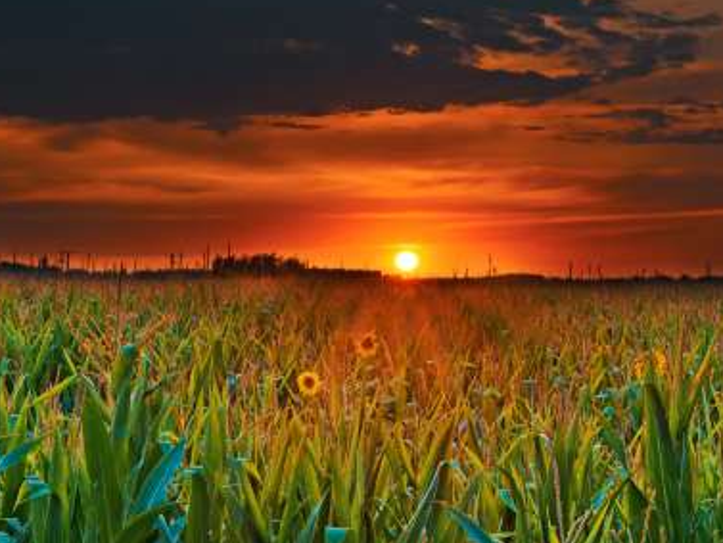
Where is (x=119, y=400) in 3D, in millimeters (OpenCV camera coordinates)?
(-676, 360, 3270)

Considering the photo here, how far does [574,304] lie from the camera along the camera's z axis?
13.7m

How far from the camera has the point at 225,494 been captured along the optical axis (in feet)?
9.60

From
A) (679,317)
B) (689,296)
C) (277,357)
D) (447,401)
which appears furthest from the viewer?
(689,296)

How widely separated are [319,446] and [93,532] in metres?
0.96

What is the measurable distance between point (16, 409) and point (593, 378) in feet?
10.1

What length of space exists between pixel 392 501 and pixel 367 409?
1.78ft

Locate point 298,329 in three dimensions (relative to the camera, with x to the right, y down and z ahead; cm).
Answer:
(-50, 46, 926)

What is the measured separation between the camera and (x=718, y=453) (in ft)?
14.0

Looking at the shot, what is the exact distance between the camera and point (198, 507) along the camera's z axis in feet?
9.13

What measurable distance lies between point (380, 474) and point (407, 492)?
3.8 inches

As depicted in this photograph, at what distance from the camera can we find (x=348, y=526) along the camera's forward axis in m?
3.04

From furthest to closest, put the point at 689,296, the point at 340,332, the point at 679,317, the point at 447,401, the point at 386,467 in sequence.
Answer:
the point at 689,296 → the point at 679,317 → the point at 340,332 → the point at 447,401 → the point at 386,467

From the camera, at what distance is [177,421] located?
4.51 m

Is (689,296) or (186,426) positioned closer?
(186,426)

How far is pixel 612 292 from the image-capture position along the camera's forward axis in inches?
667

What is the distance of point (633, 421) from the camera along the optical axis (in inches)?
212

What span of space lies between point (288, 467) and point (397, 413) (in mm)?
1833

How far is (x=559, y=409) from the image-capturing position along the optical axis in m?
4.28

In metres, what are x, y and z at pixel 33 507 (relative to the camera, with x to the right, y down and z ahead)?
(-0.85, 0.61, 3.04)

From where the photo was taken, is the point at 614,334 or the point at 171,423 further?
the point at 614,334

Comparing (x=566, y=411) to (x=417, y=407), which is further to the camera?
(x=417, y=407)

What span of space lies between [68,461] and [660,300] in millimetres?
11942
